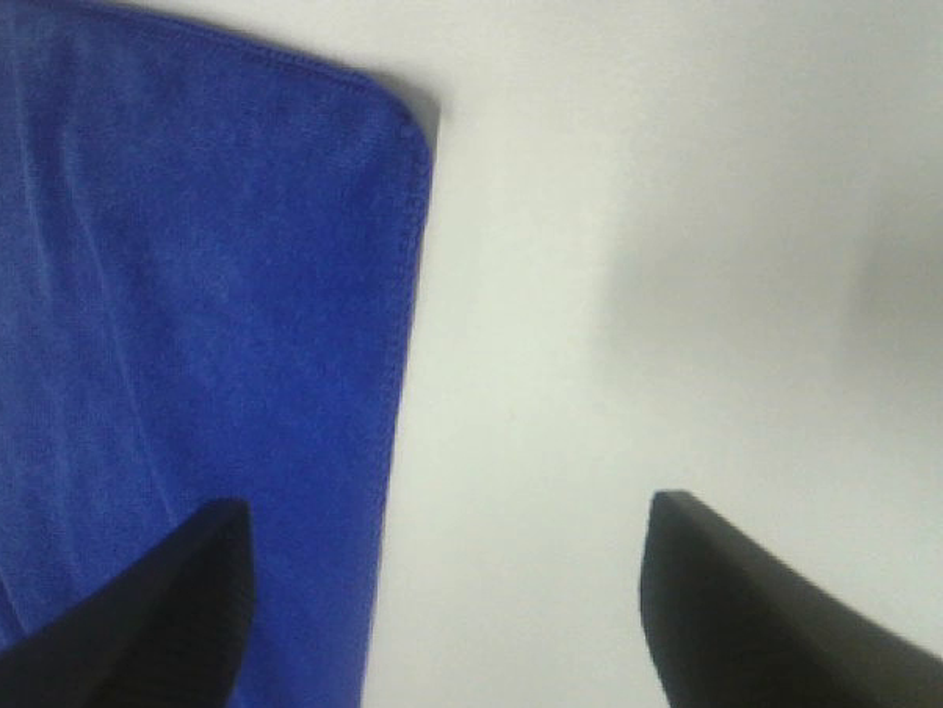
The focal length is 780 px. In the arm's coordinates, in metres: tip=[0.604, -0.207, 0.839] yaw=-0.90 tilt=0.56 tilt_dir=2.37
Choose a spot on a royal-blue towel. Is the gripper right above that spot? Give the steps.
Royal-blue towel: pixel (182, 204)
Going straight down, the gripper lands at: (642, 337)
Gap right in the picture ~ -0.148 m
Gap up in the picture ~ 0.014 m
Picture right, in the arm's axes = (cos(yaw), sin(yaw)) = (cos(-0.90), sin(-0.90)) = (0.622, -0.783)
Picture up, in the arm's axes = (-sin(yaw), cos(yaw)) = (0.783, 0.622)
Move = gap right * picture right + gap up * picture up = -0.148 * (0.622, -0.783) + 0.014 * (0.783, 0.622) = (-0.081, 0.125) m
Goal = tip + move = (0.604, -0.207) + (-0.081, 0.125) = (0.523, -0.082) m
Length of the move = sqrt((-0.081)**2 + 0.125**2) = 0.149 m
Lined up (within 0.02 m)? 0.149 >= 0.02, so no
